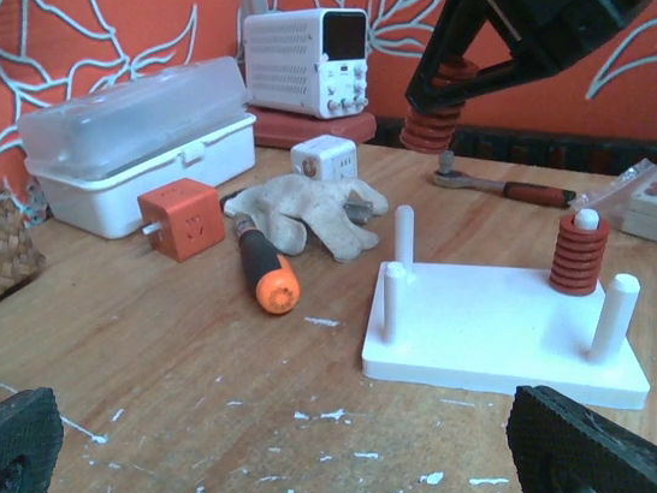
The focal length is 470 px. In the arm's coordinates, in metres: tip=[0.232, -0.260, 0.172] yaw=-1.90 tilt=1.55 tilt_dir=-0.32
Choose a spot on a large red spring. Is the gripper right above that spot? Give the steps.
Large red spring: at (428, 134)
Spot straight below the gripper: below the picture
Offset right in the picture ~ 0.083 m
Offset up in the picture ~ 0.200 m
Picture right, in the arm's axes = (cos(yaw), sin(yaw)) = (cos(-1.90), sin(-1.90)) = (-0.323, -0.946)
Picture up, in the arm's axes = (-sin(yaw), cos(yaw)) = (0.946, -0.323)
Move = offset right * picture right + offset up * picture up = 0.083 * (-0.323, -0.946) + 0.200 * (0.946, -0.323) = (0.162, -0.143) m
Goal = tip + move = (0.232, -0.260) + (0.162, -0.143) = (0.394, -0.403) m
Length of the move = sqrt(0.162**2 + (-0.143)**2) = 0.216 m
Lined up (within 0.02 m)? 0.216 >= 0.02, so no
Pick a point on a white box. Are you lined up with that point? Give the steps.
White box: at (101, 208)
Spot straight below the gripper: below the picture
Offset right in the picture ~ -0.208 m
Offset up in the picture ~ 0.387 m
Picture right, in the arm's axes = (cos(yaw), sin(yaw)) = (cos(-1.90), sin(-1.90)) = (-0.323, -0.946)
Picture up, in the arm's axes = (-sin(yaw), cos(yaw)) = (0.946, -0.323)
Move = offset right * picture right + offset up * picture up = -0.208 * (-0.323, -0.946) + 0.387 * (0.946, -0.323) = (0.433, 0.072) m
Goal = tip + move = (0.232, -0.260) + (0.433, 0.072) = (0.665, -0.188) m
Length of the move = sqrt(0.433**2 + 0.072**2) = 0.439 m
Lined up (within 0.02 m)? 0.439 >= 0.02, so no
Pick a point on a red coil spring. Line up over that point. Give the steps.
Red coil spring: at (580, 248)
Spot straight below the gripper: below the picture
Offset right in the picture ~ 0.188 m
Offset up in the picture ~ 0.210 m
Picture right, in the arm's axes = (cos(yaw), sin(yaw)) = (cos(-1.90), sin(-1.90)) = (-0.323, -0.946)
Picture up, in the arm's axes = (-sin(yaw), cos(yaw)) = (0.946, -0.323)
Move = offset right * picture right + offset up * picture up = 0.188 * (-0.323, -0.946) + 0.210 * (0.946, -0.323) = (0.138, -0.246) m
Goal = tip + move = (0.232, -0.260) + (0.138, -0.246) = (0.370, -0.506) m
Length of the move = sqrt(0.138**2 + (-0.246)**2) = 0.282 m
Lined up before moving (within 0.02 m)? 0.282 >= 0.02, so no
